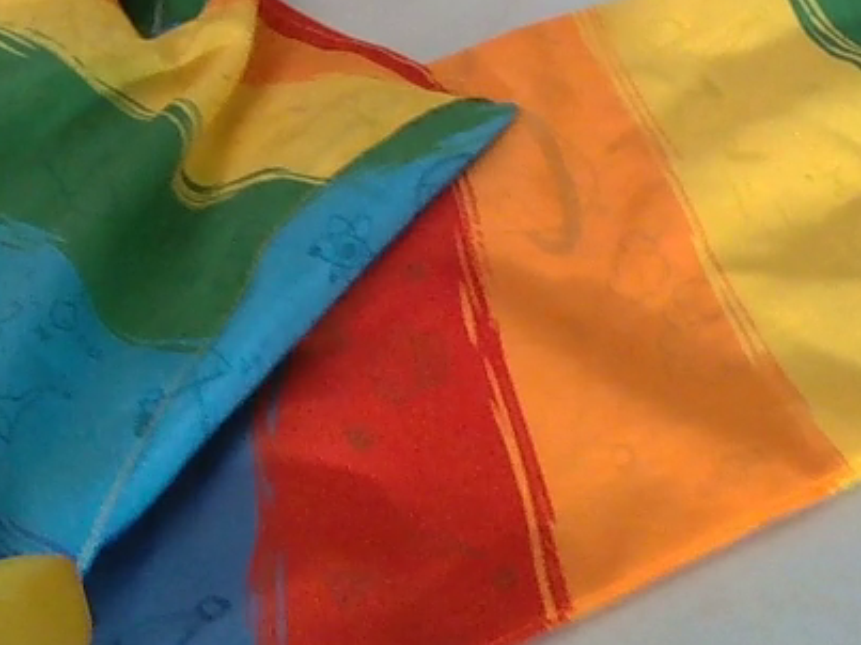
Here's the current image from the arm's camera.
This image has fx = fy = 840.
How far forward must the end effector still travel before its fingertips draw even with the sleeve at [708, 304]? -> Still 10.2 cm.
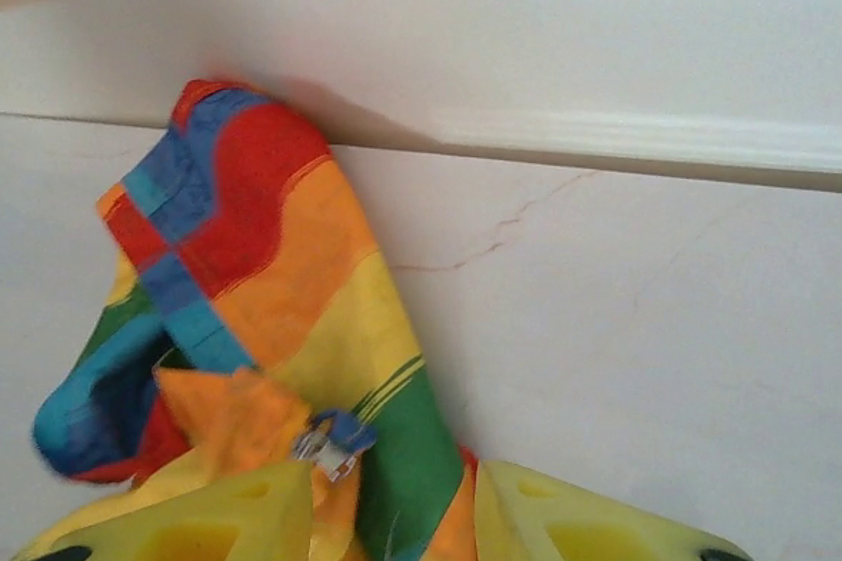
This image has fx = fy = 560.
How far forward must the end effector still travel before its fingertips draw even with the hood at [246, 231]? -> Still 21.9 cm.
